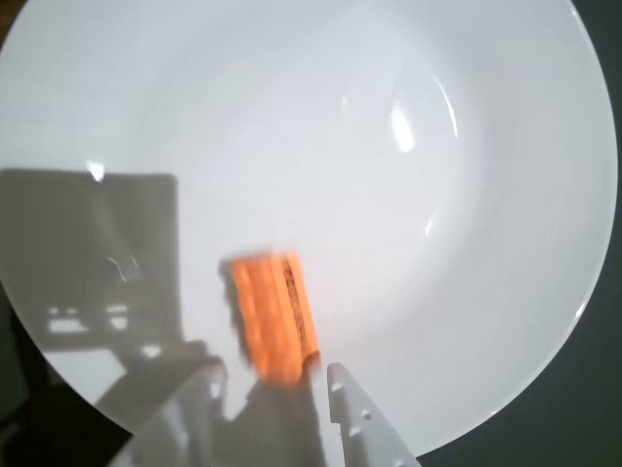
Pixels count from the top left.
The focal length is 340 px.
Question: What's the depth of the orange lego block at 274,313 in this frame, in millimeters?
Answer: 106 millimeters

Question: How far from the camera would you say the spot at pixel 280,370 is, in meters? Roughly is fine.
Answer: 0.10 meters

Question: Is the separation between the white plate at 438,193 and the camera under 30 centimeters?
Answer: Yes

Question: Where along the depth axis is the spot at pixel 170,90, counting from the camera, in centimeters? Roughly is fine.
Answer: 13 centimeters

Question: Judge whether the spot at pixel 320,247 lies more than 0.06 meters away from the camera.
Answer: Yes

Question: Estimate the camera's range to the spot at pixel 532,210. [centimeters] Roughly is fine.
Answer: 11 centimeters

